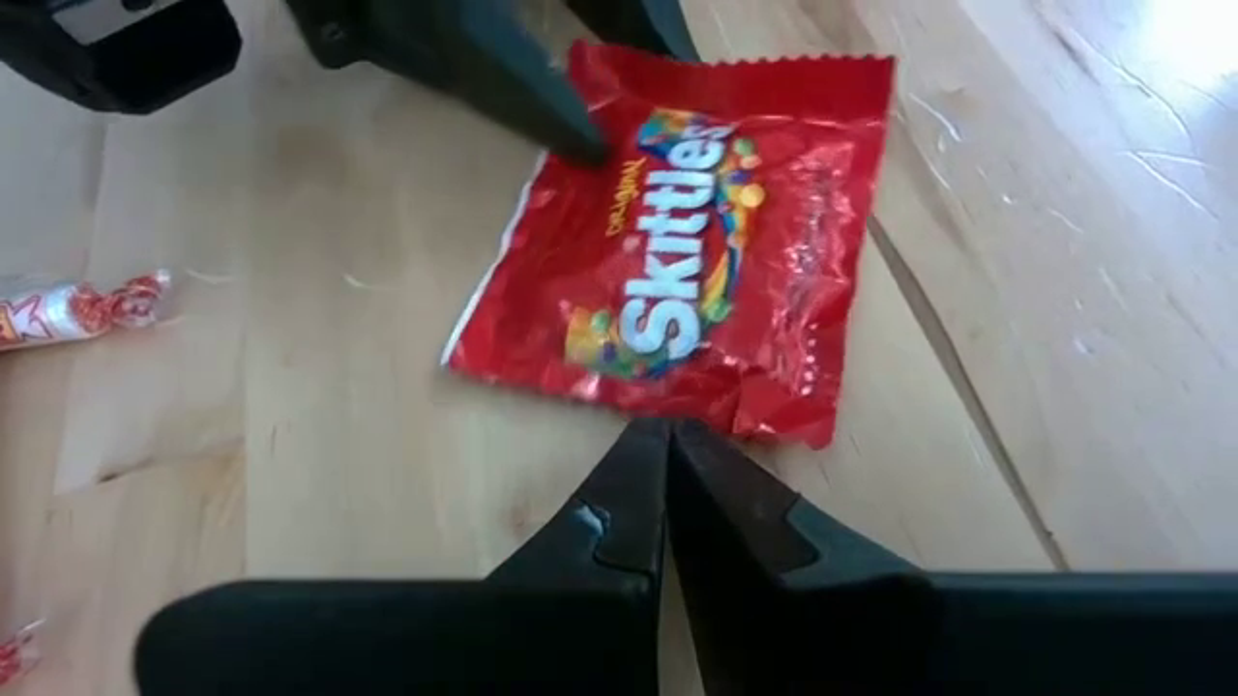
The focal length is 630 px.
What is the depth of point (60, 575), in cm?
12.0
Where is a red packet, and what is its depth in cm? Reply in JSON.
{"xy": [660, 306], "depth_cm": 11.6}
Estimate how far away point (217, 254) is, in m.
0.149
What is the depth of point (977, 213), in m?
0.119
